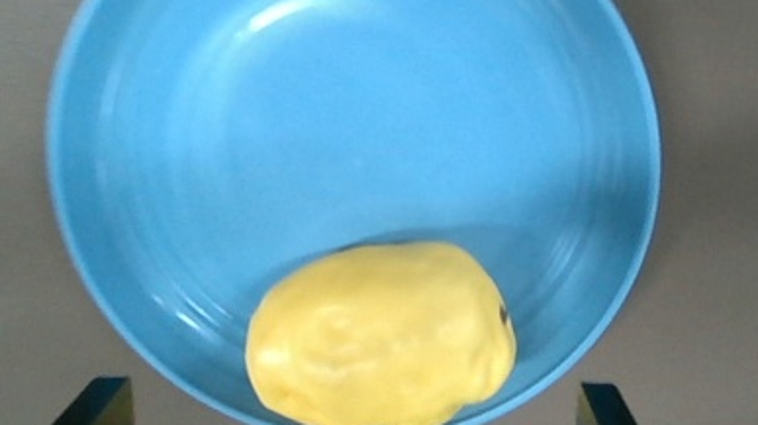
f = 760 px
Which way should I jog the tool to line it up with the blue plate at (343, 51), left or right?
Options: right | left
left
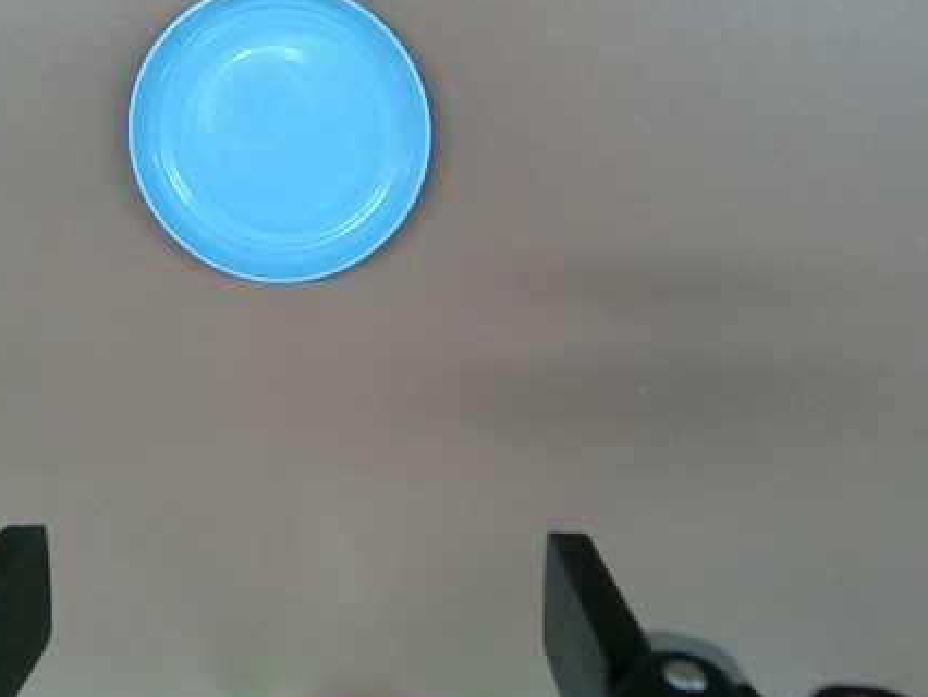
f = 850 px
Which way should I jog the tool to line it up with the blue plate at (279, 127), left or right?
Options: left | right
left
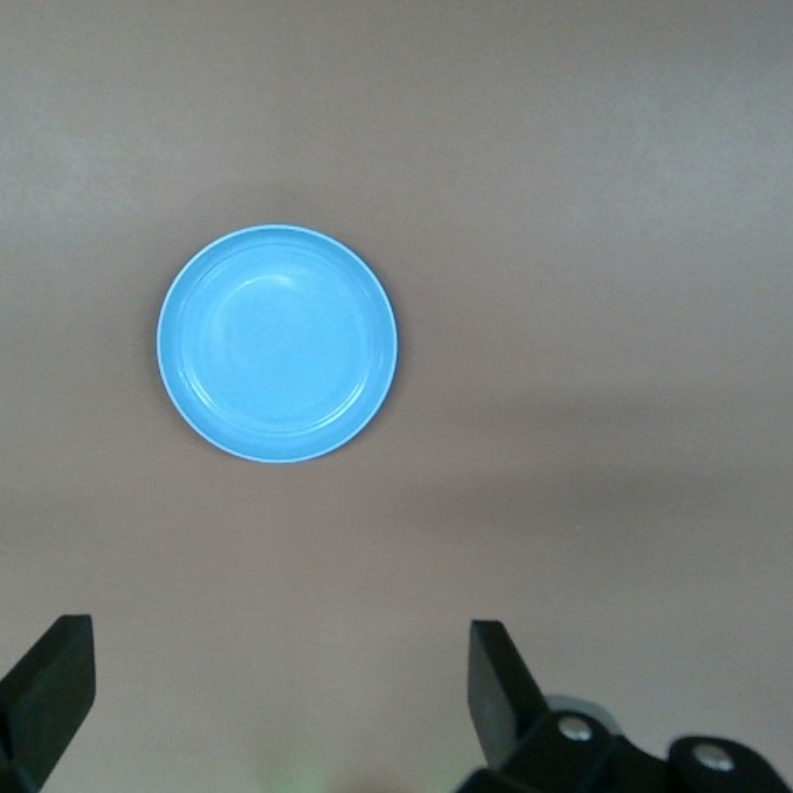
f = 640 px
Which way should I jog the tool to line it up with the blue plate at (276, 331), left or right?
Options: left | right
left
